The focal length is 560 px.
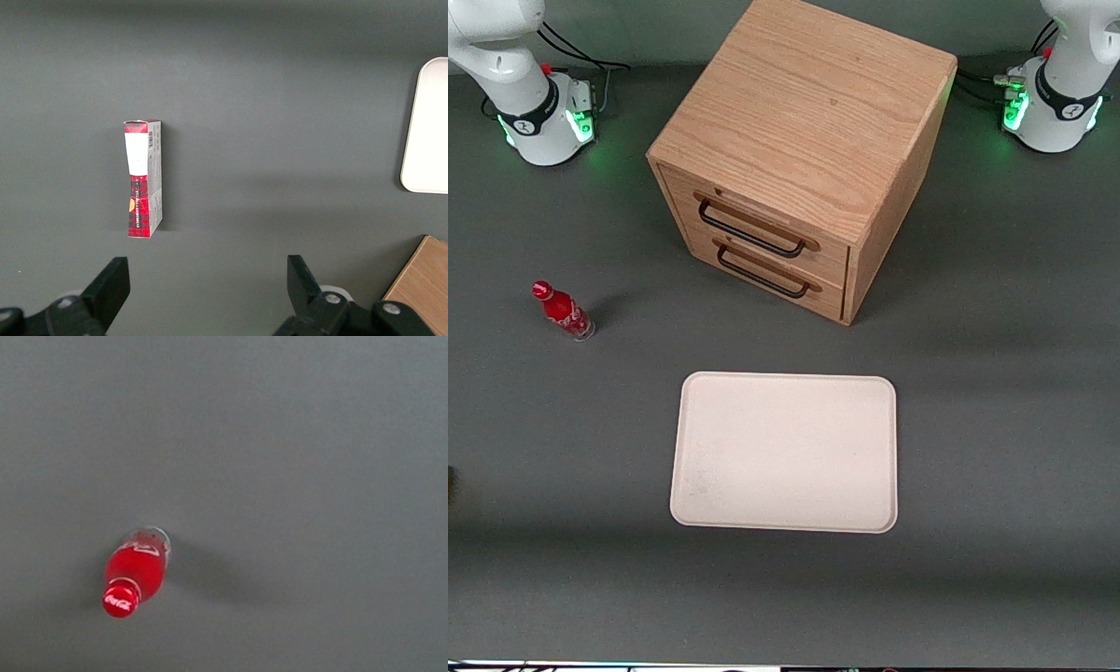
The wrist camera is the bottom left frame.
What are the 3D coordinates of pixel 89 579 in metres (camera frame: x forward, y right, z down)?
(0.617, -0.151, 0.085)

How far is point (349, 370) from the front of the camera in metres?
0.594

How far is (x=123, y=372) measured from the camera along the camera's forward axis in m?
0.587

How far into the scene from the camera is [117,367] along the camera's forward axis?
0.586 metres

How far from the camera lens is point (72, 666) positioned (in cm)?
62.8

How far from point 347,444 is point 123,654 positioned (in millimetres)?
340

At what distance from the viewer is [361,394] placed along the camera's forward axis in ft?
1.961

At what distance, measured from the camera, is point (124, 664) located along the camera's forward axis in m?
0.630

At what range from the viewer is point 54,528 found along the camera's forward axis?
0.609 meters

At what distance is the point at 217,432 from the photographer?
599 millimetres

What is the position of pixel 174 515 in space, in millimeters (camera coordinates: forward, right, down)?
(610, -55, 13)

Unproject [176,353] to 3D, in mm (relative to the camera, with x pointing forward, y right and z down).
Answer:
(587, -50, -155)

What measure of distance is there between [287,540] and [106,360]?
272 mm

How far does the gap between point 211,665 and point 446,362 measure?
41.3 centimetres

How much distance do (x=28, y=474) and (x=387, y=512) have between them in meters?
0.392

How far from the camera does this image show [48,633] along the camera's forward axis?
622mm

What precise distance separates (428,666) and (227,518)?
0.945 feet
